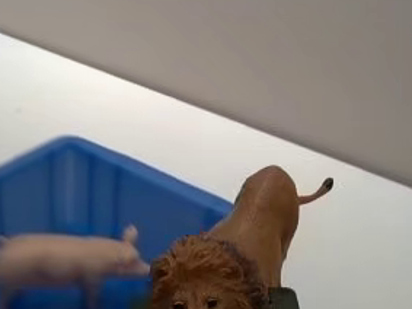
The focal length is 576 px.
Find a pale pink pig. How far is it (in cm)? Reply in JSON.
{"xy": [64, 264], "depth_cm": 33.3}
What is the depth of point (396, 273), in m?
0.422
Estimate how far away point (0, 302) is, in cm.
33.6
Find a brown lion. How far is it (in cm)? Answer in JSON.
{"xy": [229, 267], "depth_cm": 15.9}
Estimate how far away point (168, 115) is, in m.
0.596
